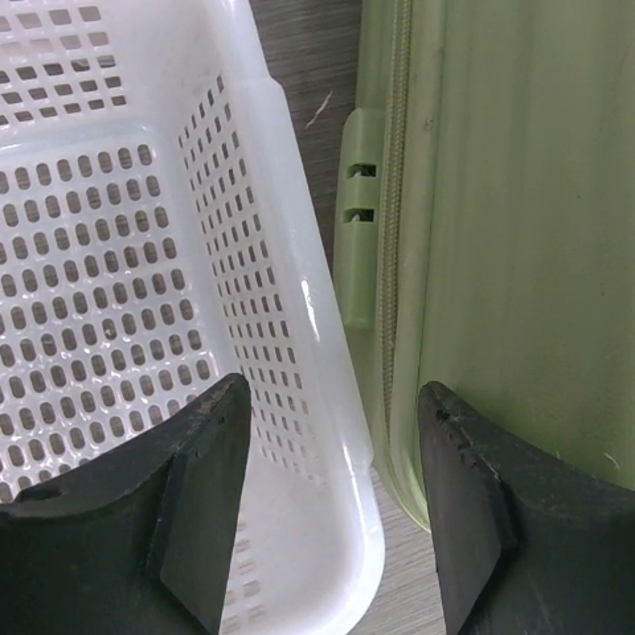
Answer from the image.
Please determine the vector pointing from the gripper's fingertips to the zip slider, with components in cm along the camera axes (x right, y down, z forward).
(0.9, -8.4, 6.6)
